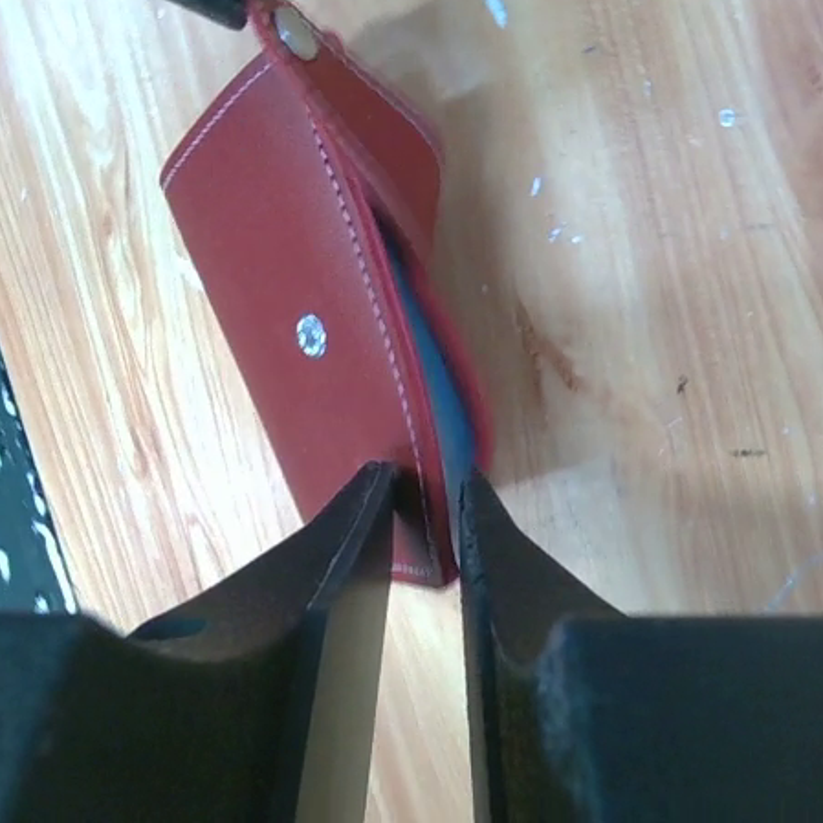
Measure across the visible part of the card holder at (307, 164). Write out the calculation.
Actual size: about 9.3 cm
Edge pixels: (255, 59), (450, 520)
Size in the image = sqrt((450 - 255)^2 + (520 - 59)^2) = 501 px
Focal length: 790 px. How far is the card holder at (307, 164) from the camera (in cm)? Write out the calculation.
Distance from the camera = focal length * actual size / size in the image = 790 * 9.3 / 501 = 14.7 cm
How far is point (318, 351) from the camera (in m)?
0.16
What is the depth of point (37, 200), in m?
0.25
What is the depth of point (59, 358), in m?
0.26
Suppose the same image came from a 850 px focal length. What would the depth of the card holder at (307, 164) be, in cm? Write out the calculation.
Distance from the camera = focal length * actual size / size in the image = 850 * 9.3 / 501 = 15.8 cm
